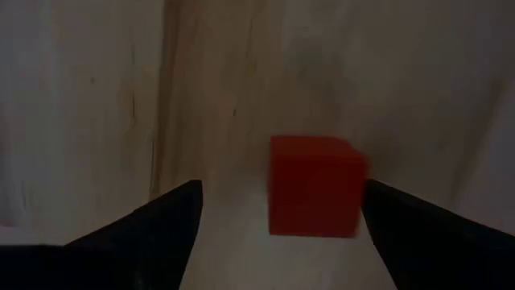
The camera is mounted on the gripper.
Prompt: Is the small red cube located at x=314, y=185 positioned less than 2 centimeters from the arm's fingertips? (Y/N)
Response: N

